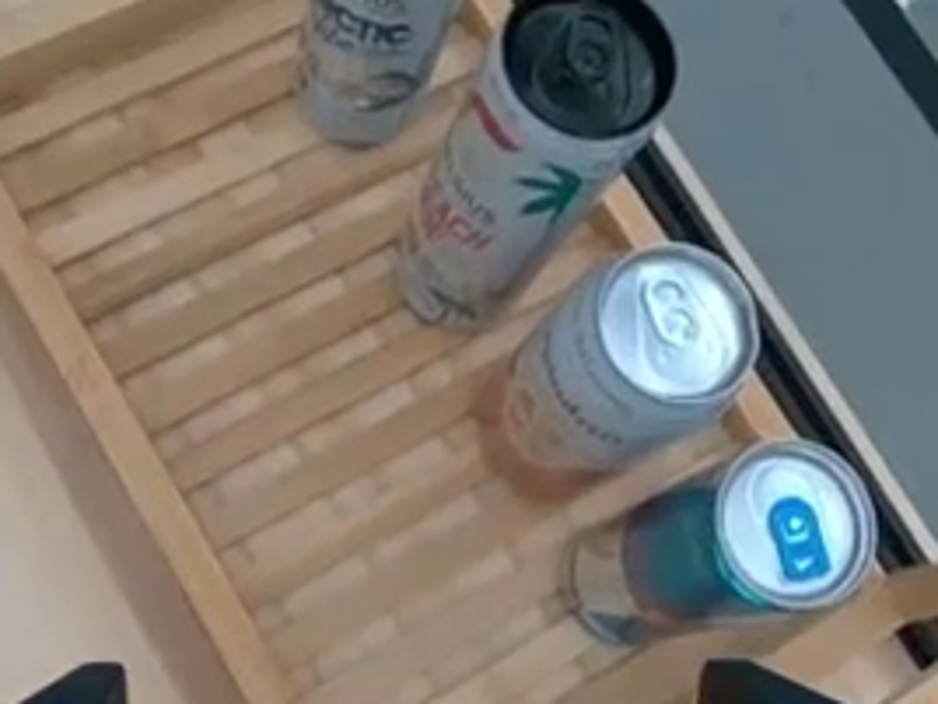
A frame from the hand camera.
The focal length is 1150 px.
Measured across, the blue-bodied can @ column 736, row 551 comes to 2 in.
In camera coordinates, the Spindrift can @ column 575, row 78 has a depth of 13 in.
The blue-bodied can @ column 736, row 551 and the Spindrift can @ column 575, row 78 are 6 in apart.
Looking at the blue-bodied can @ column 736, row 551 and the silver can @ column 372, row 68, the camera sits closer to the blue-bodied can.
